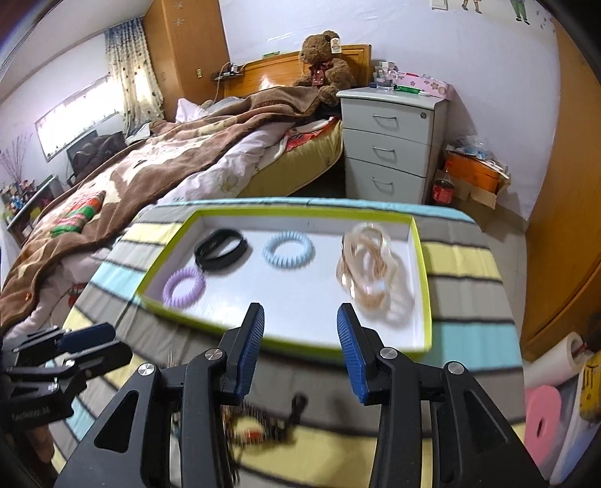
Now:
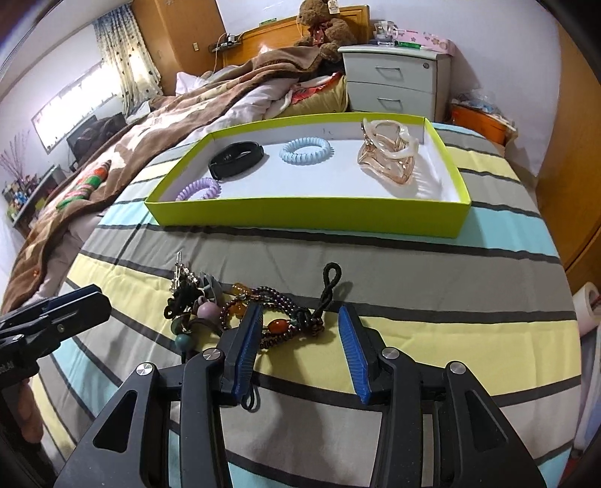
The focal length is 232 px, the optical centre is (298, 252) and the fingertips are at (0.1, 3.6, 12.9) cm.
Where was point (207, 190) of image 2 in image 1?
[192, 286]
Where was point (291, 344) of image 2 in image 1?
[265, 446]
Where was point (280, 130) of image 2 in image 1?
[266, 218]
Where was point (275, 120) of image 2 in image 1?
[262, 206]
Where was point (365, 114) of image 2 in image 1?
[349, 209]
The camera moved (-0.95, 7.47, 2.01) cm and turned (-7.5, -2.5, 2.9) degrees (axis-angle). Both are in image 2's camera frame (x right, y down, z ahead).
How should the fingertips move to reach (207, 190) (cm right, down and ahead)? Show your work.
In image 1: (192, 286)
Lens distortion: too large to triangulate
Estimated depth ≈ 21.5 cm
Right of the camera ≈ -9.2 cm
Down from the camera ≈ -6.2 cm
Offset = (right, down, depth) − fingertips = (-9.2, -6.2, 21.5) − (0.1, 3.6, 12.9) = (-9.3, -9.8, 8.6) cm
Would the fingertips close on that exact spot? no
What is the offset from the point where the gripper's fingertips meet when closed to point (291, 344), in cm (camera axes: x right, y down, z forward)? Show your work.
In image 1: (265, 446)
Lens distortion: too large to triangulate
Estimated depth ≈ 12.2 cm
Right of the camera ≈ -0.4 cm
Down from the camera ≈ 5.2 cm
Offset = (right, down, depth) − fingertips = (-0.4, 5.2, 12.2) − (0.1, 3.6, 12.9) = (-0.5, 1.6, -0.7) cm
Would the fingertips close on that exact spot? maybe
